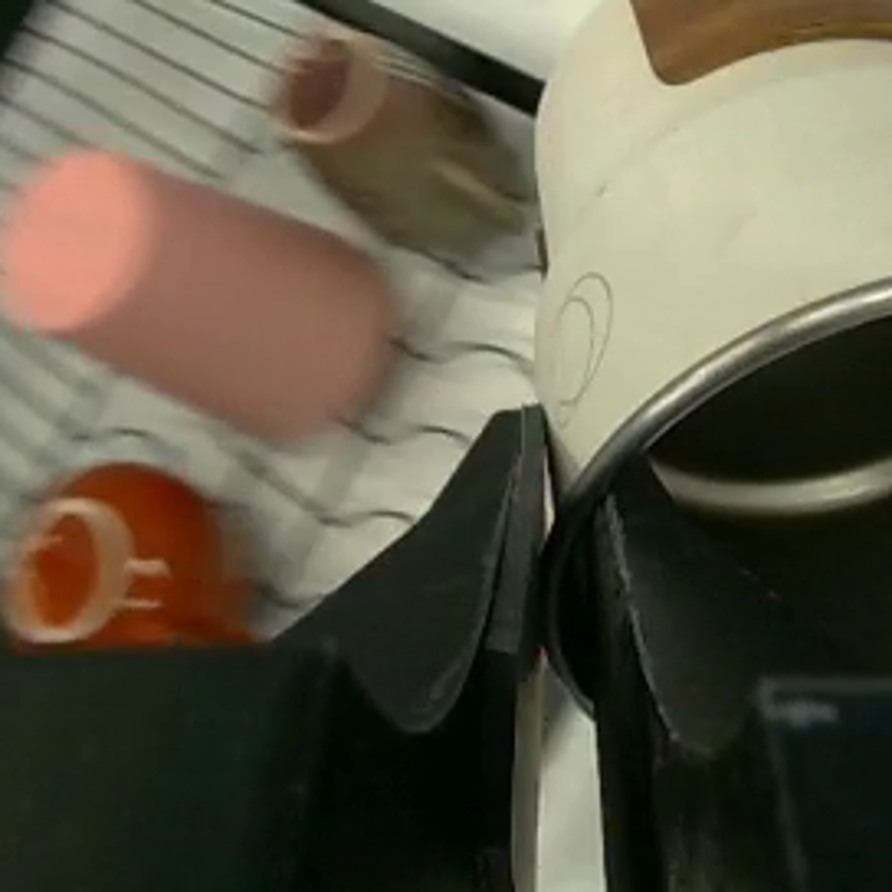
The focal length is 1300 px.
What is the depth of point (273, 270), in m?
0.437
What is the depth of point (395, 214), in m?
0.465
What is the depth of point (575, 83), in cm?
16.7
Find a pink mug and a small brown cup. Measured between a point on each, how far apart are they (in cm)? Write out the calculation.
Pink mug: at (237, 309), depth ≈ 42.4 cm
Small brown cup: at (391, 136), depth ≈ 43.5 cm
Gap in the image plane ≈ 7.6 cm
Depth gap = 43.5 - 42.4 = 1.1 cm
Distance = sqrt(gap in the image plane^2 + depth gap^2) = sqrt(7.6^2 + 1.1^2) = 7.7 cm
